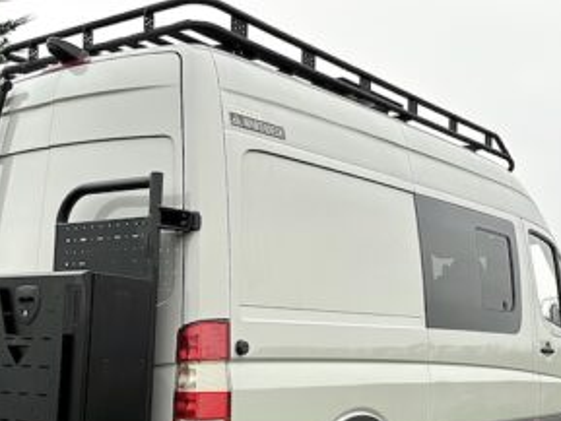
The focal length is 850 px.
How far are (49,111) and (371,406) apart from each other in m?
2.17

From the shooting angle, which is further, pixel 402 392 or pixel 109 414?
pixel 402 392

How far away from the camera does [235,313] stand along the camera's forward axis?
11.6 ft

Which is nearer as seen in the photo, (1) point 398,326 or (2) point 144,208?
(2) point 144,208

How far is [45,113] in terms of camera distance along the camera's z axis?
420 cm

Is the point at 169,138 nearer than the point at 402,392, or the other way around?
the point at 169,138

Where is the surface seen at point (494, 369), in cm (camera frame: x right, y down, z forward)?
(139, 103, 546)

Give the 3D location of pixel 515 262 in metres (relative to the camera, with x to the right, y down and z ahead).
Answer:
(1.65, 0.37, 5.99)

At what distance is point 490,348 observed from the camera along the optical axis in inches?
214

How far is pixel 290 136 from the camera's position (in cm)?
408

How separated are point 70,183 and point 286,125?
1053mm

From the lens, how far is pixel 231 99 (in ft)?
12.5

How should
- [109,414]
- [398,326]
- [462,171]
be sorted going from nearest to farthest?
[109,414] < [398,326] < [462,171]

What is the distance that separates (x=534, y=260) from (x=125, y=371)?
12.8 ft

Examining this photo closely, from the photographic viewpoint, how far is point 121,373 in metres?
3.29

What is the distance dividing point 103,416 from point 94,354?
0.25m

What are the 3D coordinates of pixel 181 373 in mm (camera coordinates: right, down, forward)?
(-403, 663, 3389)

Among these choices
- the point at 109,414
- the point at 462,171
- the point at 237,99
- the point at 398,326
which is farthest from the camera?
the point at 462,171

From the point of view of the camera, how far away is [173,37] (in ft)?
14.3

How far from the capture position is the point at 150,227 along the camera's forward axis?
3.41 metres

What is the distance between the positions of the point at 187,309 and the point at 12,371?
2.45 feet

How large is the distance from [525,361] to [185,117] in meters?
3.38

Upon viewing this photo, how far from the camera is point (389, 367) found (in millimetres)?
4406
